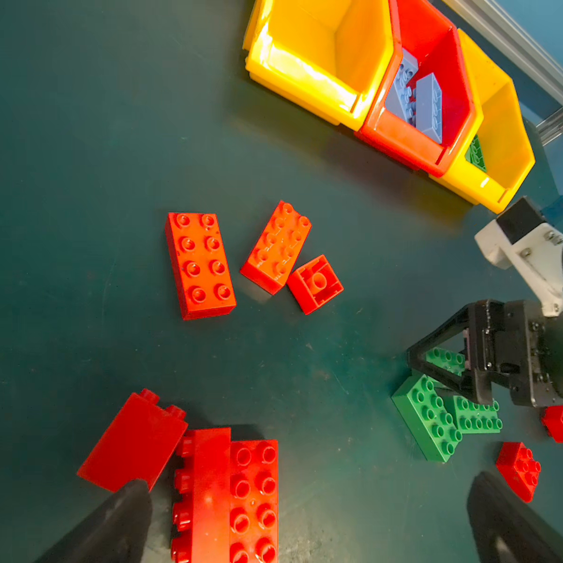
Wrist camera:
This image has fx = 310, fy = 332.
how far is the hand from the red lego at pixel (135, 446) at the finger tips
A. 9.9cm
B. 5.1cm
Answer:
A. 9.9cm
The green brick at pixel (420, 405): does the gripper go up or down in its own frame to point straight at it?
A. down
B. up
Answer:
A. down
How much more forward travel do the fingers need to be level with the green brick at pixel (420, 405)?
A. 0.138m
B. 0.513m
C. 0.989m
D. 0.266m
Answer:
A. 0.138m
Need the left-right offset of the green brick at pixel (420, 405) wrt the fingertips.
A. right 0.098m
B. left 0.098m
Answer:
A. right 0.098m
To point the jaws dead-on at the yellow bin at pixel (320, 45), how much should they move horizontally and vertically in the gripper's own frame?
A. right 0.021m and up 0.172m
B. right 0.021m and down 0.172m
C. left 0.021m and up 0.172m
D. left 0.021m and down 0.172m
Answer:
A. right 0.021m and up 0.172m
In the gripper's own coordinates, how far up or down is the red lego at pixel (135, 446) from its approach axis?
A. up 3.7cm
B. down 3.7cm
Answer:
B. down 3.7cm
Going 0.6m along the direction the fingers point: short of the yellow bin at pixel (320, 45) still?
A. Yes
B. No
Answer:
B. No
